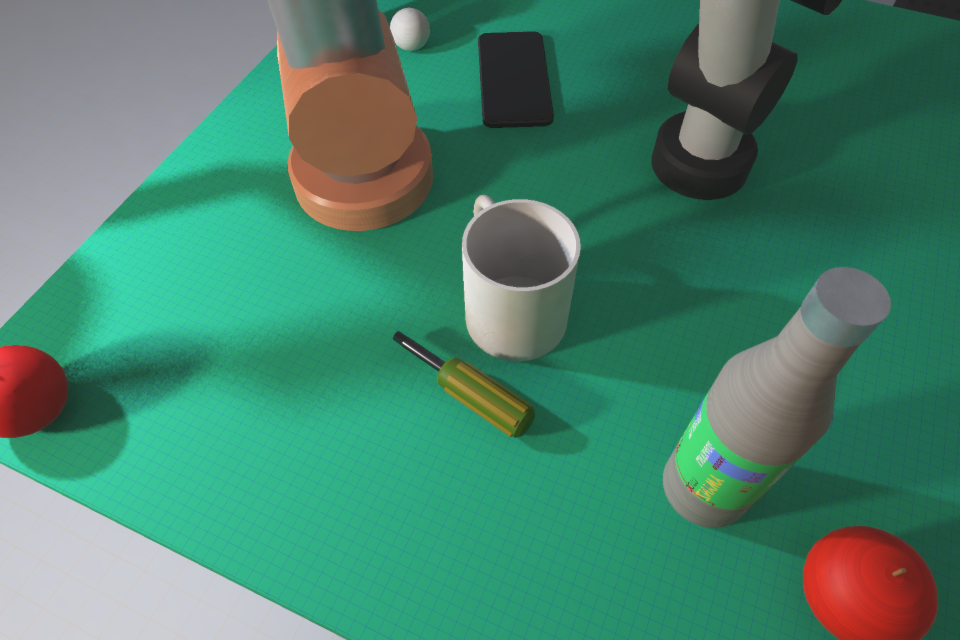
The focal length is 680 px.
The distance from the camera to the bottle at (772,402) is 13.2 inches.
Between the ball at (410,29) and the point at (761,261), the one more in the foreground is the point at (761,261).
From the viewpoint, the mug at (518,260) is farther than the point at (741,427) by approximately 8.1 inches.
